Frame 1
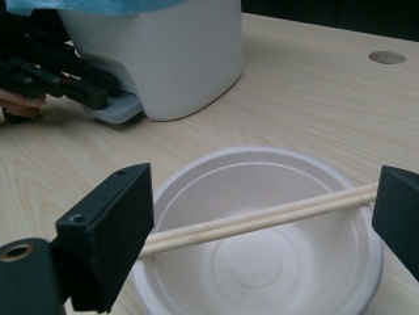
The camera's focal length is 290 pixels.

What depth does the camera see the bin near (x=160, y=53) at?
27.5 centimeters

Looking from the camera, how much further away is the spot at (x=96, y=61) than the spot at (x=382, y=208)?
23.1 centimeters

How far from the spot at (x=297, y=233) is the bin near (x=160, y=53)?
20.3 centimeters

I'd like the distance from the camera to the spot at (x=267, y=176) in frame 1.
20.1 centimeters

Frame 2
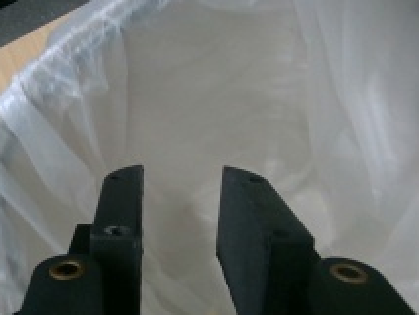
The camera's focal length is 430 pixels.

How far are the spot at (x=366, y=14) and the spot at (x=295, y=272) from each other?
15.5 centimeters

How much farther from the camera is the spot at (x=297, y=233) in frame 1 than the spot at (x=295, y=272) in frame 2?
11.7 centimeters

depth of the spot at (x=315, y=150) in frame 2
30.5 centimeters

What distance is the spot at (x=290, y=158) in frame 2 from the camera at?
35.1 centimeters

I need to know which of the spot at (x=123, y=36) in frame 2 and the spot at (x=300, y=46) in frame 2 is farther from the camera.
the spot at (x=300, y=46) in frame 2

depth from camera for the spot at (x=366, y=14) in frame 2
19.8 centimeters

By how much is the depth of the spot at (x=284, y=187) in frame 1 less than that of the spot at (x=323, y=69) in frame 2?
4.2 centimeters

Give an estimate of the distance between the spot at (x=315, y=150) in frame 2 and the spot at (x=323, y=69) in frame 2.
7.9 centimeters

